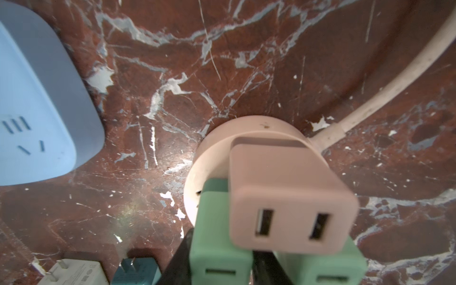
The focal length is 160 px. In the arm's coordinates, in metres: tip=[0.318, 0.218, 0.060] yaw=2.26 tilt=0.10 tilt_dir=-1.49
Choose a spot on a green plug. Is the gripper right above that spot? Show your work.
Green plug: at (220, 262)
Going straight down, the gripper lands at: (225, 181)
Offset right in the picture: about 0.003 m
Offset up in the picture: about 0.018 m (measured in the arm's xy plane; from this camera angle, the point appears below the landing spot)
Picture right, in the arm's axes = (cos(yaw), sin(yaw)) = (cos(2.26), sin(2.26)) = (-0.636, 0.772)
Picture up, in the arm's axes = (-sin(yaw), cos(yaw)) = (-0.772, -0.636)
Move = offset right * picture right + offset up * picture up = 0.003 * (-0.636, 0.772) + 0.018 * (-0.772, -0.636) = (-0.016, -0.009) m
Target = tip + move = (0.318, 0.218) + (-0.016, -0.009) = (0.302, 0.209) m
Length of the move = sqrt((-0.016)^2 + (-0.009)^2) = 0.018 m
Lined up (within 0.02 m)? 0.018 < 0.02, so yes
